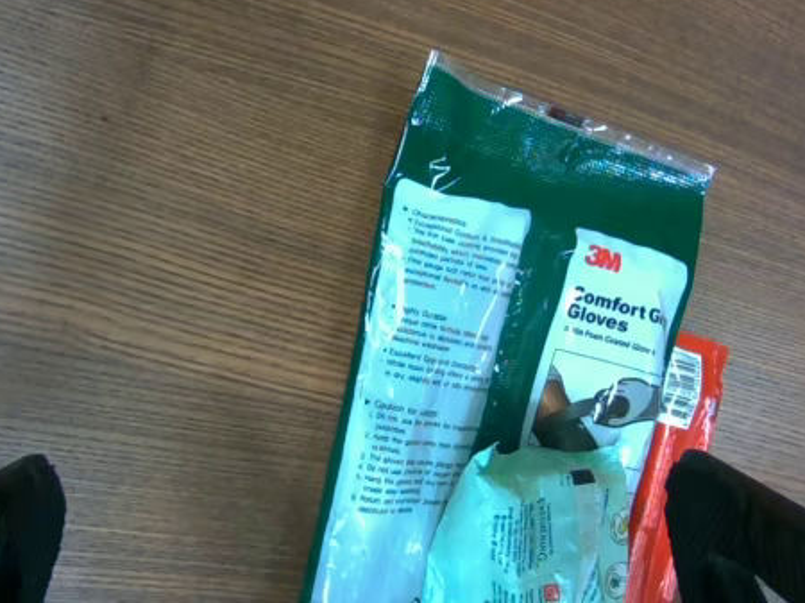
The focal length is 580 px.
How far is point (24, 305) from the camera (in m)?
0.18
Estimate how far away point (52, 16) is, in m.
0.18
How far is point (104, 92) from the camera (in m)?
0.19
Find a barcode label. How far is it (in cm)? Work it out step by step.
Position in the image: (684, 369)
Edge pixels: (674, 426), (689, 351)
Apparent size = sqrt((689 - 674)^2 + (426 - 351)^2) = 76 px
Real size: about 3.2 cm
Distance = focal length * real size / apparent size = 580 * 3.2 / 76 = 24.4 cm
